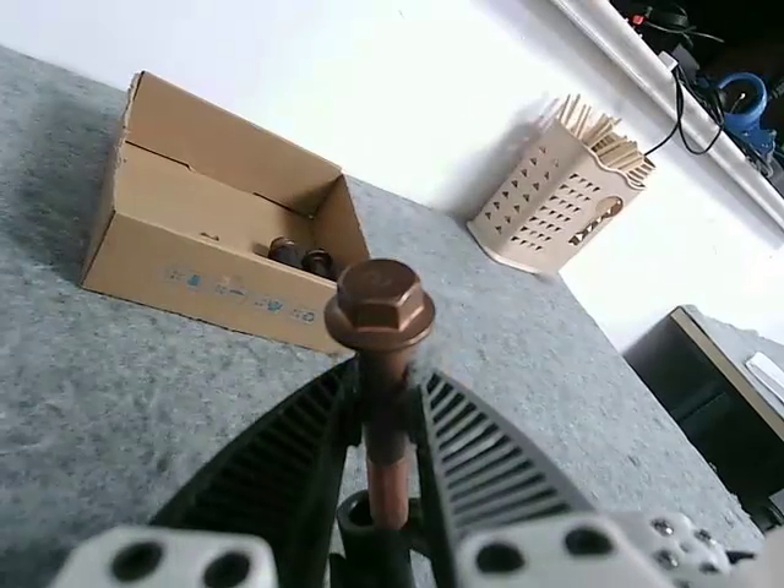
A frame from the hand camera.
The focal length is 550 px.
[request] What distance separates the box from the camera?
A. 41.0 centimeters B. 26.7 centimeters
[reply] B. 26.7 centimeters
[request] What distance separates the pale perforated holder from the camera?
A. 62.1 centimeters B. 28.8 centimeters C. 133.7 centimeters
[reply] A. 62.1 centimeters
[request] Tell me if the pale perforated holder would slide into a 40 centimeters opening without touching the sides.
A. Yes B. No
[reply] A. Yes
